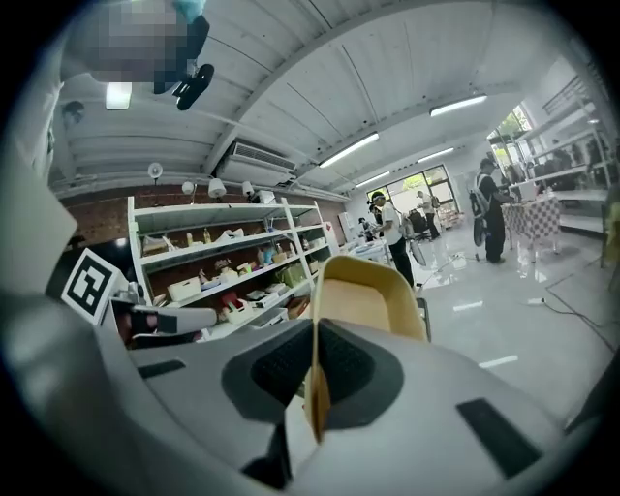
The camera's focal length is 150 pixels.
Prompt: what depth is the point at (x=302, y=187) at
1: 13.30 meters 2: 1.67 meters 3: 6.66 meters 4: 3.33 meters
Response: 4

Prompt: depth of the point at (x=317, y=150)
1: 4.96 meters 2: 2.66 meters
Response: 2

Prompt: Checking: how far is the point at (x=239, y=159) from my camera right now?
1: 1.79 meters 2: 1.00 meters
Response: 1

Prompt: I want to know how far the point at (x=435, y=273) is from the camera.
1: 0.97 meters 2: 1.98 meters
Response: 2

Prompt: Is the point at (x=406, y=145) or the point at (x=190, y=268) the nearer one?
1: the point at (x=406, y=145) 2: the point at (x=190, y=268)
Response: 2

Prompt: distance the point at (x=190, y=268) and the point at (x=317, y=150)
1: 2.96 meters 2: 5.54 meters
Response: 1

